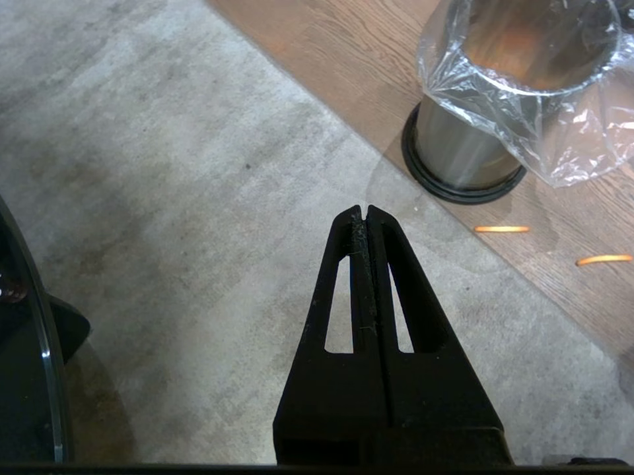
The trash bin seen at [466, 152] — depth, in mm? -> Approximately 665 millimeters.
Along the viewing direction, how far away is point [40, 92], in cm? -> Depth: 90.7 centimeters.
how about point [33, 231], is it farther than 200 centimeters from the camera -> no
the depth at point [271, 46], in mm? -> Maybe 904 millimeters.
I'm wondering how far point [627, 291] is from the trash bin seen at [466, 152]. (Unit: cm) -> 36.9 centimeters or so.
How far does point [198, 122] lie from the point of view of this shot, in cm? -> Its depth is about 85.6 centimeters.
